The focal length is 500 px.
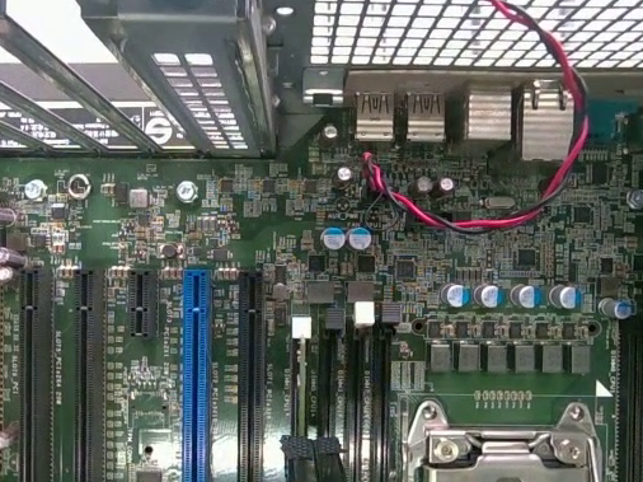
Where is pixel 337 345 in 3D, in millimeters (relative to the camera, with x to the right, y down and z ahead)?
(6, 40, 189)

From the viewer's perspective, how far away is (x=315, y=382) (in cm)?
19.0

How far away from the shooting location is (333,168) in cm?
19.5

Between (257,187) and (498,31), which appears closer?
(498,31)

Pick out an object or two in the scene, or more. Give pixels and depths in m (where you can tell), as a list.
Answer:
- red-black wire [453,221]
- processor socket [503,452]: 0.187 m

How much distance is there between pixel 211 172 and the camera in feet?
0.631

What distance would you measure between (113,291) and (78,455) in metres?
0.063

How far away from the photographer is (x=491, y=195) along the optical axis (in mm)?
198

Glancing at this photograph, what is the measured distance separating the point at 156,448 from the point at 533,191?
176 millimetres

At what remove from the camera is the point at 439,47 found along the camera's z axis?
0.148 meters

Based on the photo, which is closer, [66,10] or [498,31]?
[66,10]

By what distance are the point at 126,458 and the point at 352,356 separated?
96 mm

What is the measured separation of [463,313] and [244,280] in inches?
3.33

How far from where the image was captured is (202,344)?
0.597 feet

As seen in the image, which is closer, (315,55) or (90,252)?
(315,55)

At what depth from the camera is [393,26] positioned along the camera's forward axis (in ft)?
0.436

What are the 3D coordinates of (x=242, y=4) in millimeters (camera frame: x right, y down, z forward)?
(-13, -40, 85)

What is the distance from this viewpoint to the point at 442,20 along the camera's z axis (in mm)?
130
